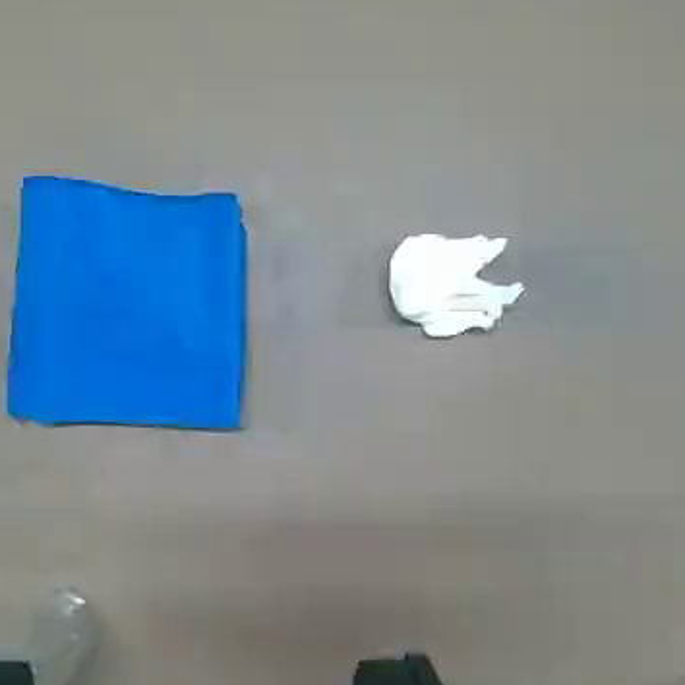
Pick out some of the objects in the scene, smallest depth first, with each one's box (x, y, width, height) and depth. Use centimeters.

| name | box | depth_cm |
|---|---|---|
| blue folded cloth | [8, 176, 238, 254] | 58.4 |
| crumpled white tissue | [389, 234, 135, 105] | 58.8 |

